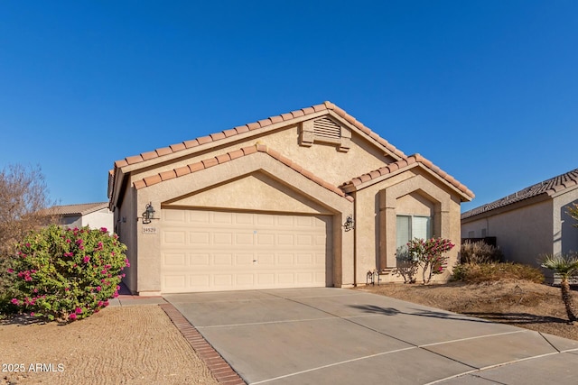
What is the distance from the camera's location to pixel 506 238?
1873cm

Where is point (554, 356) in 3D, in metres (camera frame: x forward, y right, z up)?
(6.38, 3.99, -2.46)

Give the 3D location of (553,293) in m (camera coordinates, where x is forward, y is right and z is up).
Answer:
(10.64, 6.60, -2.53)

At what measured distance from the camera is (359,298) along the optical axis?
1122 centimetres

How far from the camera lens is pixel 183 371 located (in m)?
5.27

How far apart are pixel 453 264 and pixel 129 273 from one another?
10.8 m

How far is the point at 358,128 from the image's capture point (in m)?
15.5

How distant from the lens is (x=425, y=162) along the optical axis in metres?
15.0

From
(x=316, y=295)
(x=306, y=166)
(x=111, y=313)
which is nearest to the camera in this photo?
(x=111, y=313)

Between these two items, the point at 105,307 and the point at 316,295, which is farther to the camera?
the point at 316,295

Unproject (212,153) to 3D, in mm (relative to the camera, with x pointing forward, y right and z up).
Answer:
(13266, -2378, 1210)

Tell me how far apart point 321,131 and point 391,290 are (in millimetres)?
5927

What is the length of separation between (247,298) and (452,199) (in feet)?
29.1

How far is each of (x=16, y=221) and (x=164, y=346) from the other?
59.9 feet

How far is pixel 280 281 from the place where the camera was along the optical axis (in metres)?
13.1

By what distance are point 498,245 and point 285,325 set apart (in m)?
14.7

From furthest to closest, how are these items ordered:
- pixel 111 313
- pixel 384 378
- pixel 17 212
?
pixel 17 212 → pixel 111 313 → pixel 384 378

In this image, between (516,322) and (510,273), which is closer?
(516,322)

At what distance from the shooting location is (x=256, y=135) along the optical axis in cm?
1393

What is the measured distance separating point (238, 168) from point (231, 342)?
6438 mm

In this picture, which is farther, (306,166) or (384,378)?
(306,166)

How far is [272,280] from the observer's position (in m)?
13.0

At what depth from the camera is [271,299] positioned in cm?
1075
